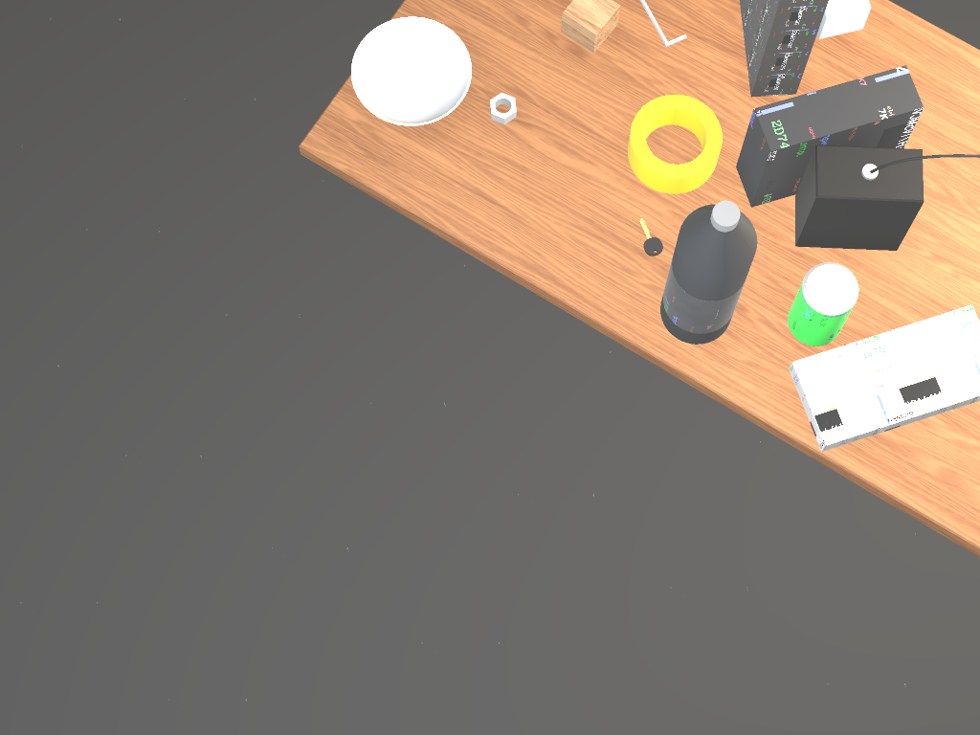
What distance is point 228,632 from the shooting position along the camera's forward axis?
9.565 ft

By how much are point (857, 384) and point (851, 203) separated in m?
0.219

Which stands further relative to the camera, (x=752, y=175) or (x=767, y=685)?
(x=767, y=685)

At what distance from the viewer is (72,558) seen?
116.11 inches

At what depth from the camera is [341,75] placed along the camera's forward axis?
3199mm

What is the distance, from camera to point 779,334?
7.804 ft

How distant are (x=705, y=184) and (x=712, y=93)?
0.414 ft

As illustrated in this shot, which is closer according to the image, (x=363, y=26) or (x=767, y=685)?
(x=767, y=685)

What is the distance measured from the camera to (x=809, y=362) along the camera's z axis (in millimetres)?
2337

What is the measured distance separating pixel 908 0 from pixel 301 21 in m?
1.012

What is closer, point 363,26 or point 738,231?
point 738,231

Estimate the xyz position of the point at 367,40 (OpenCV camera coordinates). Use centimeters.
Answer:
(-15.6, -41.4, 246.2)

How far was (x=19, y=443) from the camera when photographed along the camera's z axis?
3004 mm

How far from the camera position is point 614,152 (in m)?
2.452

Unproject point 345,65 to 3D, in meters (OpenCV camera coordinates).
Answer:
(-0.237, -0.498, 3.205)

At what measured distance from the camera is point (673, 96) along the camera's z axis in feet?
7.952

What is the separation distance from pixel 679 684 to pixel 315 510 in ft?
2.003
